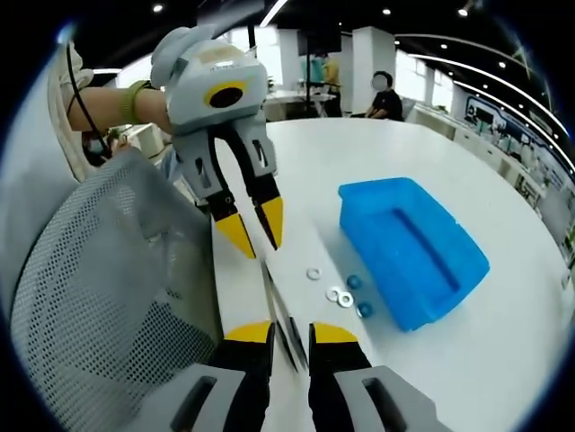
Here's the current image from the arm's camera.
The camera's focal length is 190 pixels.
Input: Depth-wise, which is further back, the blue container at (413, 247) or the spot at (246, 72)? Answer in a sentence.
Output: The blue container at (413, 247) is the more distant one.
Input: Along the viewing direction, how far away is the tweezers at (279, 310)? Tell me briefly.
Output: 6 inches, roughly.
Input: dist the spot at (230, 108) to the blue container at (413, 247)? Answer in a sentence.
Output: My estimate is 10 inches.
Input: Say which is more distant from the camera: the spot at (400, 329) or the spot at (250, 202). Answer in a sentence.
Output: My answer is the spot at (250, 202).
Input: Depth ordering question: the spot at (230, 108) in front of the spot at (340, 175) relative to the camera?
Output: yes
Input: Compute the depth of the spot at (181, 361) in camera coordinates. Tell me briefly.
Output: About 5 inches.
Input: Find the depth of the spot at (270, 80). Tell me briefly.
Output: 92 inches or so.
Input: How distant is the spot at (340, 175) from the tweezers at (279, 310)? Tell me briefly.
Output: Somewhere around 10 inches.
